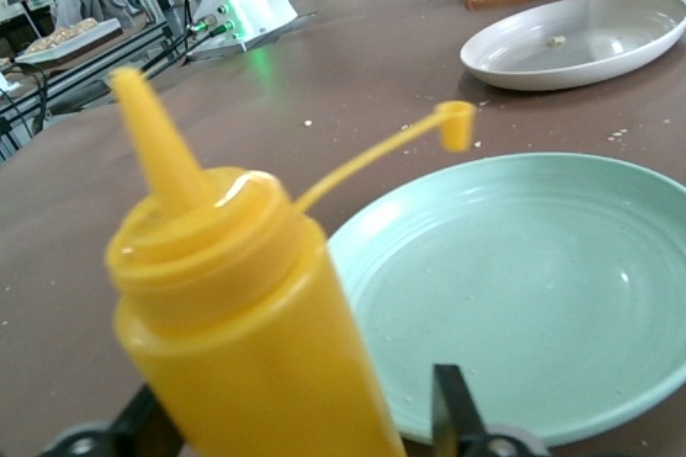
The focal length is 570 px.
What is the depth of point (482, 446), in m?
0.11
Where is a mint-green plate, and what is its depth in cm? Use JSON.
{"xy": [573, 280], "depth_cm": 27.3}
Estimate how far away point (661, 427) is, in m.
0.20
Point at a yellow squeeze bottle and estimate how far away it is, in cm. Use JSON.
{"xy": [236, 325], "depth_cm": 9.7}
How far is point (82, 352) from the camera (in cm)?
35.5
